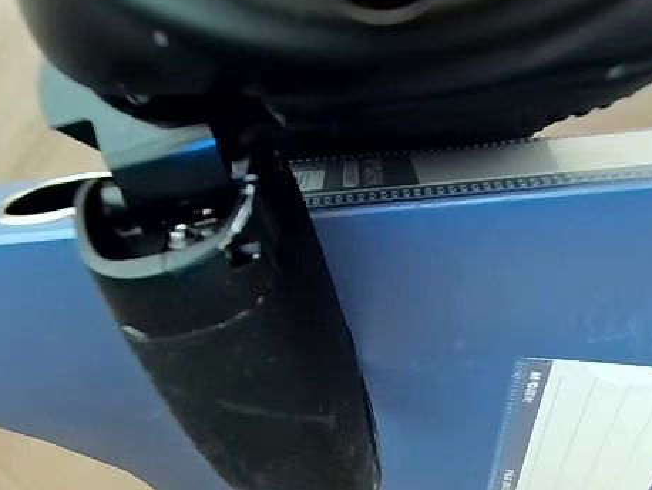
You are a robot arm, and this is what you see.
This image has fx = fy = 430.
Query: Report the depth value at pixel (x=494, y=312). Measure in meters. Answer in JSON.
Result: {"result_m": 0.078}
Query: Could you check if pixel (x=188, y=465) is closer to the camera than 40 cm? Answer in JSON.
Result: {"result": true}
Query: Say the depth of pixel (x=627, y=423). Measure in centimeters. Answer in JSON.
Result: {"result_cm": 9.2}
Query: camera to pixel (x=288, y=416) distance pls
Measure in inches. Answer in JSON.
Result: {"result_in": 2.6}
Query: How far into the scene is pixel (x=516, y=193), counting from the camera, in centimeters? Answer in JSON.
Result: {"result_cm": 6.6}
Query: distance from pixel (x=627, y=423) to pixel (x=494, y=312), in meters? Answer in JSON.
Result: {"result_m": 0.050}
